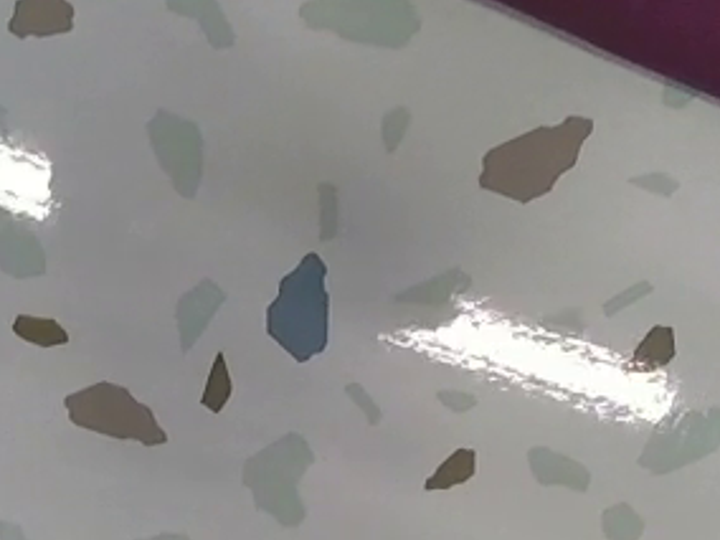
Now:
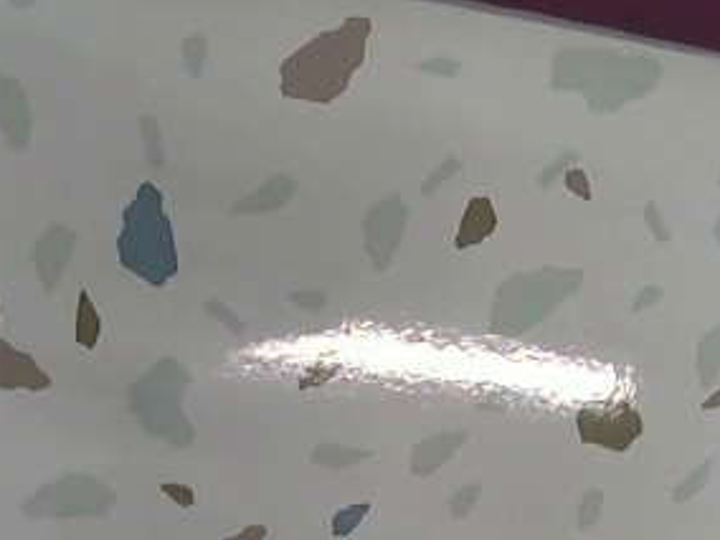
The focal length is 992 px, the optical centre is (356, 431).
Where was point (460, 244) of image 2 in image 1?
[629, 370]
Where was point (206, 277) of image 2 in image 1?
[354, 360]
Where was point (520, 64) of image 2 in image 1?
out of view
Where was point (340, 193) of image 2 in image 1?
[516, 298]
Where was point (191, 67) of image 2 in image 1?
[388, 141]
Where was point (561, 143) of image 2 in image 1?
out of view
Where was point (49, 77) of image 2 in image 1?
[232, 126]
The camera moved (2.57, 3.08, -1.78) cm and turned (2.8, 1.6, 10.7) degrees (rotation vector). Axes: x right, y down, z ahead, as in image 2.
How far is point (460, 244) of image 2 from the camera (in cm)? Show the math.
Match in image 1: (629, 370)
Lens distortion: small
With the camera's turn undone = (629, 370) rotated by (-2.8, -1.6, -10.7) degrees = (587, 372)
Shift in y = 372 − 244 = 128 px
Pixels from centre = 372 − 431 = -59 px
Depth = (focal length × move down − pixels from centre × move ahead) / shift = (992 × 3.08 − (-59) × (-1.78)) / 128 = (3055.36 − 105.02) / 128 = 2950.34 / 128 = 23.0 cm
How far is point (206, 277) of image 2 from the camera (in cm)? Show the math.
Match in image 1: (354, 360)
Lens distortion: small
With the camera's turn undone = (354, 360) rotated by (-2.8, -1.6, -10.7) degrees = (318, 412)
Shift in y = 412 − 277 = 135 px
Pixels from centre = 412 − 431 = -19 px
Depth = (focal length × move down − pixels from centre × move ahead) / shift = (992 × 3.08 − (-19) × (-1.78)) / 135 = (3055.36 − 33.82) / 135 = 3021.54 / 135 = 22.4 cm
